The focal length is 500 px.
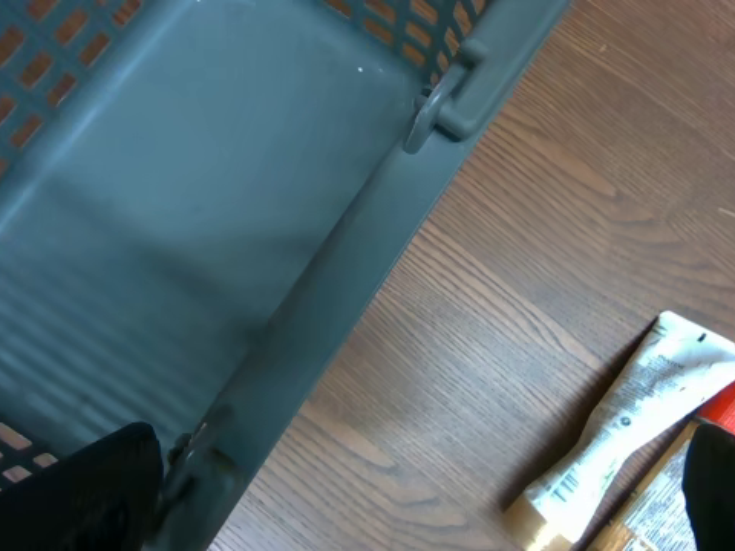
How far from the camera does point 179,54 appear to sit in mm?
390

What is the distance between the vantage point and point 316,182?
0.38 m

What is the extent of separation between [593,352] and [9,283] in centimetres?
43.0

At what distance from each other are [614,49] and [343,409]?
38.2 centimetres

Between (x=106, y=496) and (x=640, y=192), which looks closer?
(x=106, y=496)

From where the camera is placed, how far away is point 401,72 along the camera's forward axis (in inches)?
14.97

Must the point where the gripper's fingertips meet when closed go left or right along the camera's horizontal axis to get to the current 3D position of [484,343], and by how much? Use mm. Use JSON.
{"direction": "right", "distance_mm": 83}

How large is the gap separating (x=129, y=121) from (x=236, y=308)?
0.16 metres

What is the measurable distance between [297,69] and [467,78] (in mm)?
303

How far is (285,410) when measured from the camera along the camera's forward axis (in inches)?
4.45

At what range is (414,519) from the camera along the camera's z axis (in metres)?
0.37

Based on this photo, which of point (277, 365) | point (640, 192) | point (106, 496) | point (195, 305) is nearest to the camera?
point (106, 496)

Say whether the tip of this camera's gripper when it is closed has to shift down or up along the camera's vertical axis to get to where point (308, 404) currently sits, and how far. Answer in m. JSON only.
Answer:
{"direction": "down", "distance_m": 0.063}

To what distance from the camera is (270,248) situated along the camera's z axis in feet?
1.22

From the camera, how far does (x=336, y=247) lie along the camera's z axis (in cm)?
12.0

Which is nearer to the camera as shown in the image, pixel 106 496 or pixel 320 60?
pixel 106 496

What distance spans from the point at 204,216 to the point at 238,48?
0.13 meters

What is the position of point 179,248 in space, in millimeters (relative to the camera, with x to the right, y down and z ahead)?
(-133, -19, 372)

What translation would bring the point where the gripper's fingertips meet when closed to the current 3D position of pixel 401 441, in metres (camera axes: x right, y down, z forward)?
(0.018, 0.092, 0.280)

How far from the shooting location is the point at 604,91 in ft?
1.35

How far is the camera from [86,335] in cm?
36.4

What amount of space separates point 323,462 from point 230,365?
3.97 inches

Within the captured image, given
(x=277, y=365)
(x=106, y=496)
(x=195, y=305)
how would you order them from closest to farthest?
(x=106, y=496) < (x=277, y=365) < (x=195, y=305)

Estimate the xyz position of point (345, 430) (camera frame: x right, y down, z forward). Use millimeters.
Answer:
(-16, 117, 378)

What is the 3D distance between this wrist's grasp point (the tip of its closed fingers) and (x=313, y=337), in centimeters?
3.6

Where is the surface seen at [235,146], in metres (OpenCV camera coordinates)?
(-0.097, -0.096, 0.381)

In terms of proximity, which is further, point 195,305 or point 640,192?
point 640,192
